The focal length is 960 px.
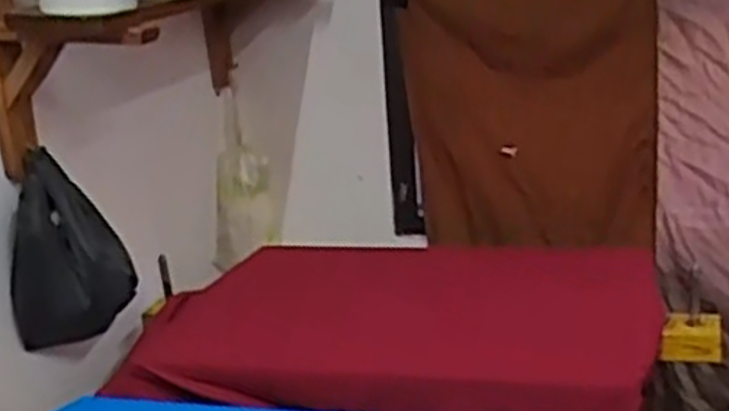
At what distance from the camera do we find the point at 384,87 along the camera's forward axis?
157.7cm

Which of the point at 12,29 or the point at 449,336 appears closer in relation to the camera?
the point at 12,29

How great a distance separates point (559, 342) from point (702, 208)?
0.318 meters

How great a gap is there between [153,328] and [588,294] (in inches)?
24.77

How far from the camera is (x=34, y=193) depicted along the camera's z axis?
47.32 inches

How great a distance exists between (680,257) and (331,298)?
580 millimetres

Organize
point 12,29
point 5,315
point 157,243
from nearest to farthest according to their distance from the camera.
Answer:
point 12,29
point 5,315
point 157,243

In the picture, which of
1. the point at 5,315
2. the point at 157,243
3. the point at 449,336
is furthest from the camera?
the point at 157,243

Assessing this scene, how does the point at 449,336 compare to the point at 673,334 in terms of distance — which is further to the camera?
the point at 449,336

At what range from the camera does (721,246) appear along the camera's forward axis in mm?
1513

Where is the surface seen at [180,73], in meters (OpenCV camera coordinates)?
(-0.297, -0.214, 1.581)

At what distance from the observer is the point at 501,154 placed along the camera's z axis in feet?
5.165

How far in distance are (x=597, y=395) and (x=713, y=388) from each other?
0.581 meters

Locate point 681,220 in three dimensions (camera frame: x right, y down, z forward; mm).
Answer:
(523, 24, 1558)

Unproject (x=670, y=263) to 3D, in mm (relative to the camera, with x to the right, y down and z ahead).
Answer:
(514, 98, 1592)

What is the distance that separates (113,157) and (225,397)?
554mm

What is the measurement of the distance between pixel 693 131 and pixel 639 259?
22.8 cm

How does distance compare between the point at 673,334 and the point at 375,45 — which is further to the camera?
the point at 375,45

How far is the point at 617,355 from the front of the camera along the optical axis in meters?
1.504

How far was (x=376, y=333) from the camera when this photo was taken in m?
1.480

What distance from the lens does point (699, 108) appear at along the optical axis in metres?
1.454

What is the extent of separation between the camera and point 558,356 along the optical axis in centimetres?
150.2

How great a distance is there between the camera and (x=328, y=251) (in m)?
1.439
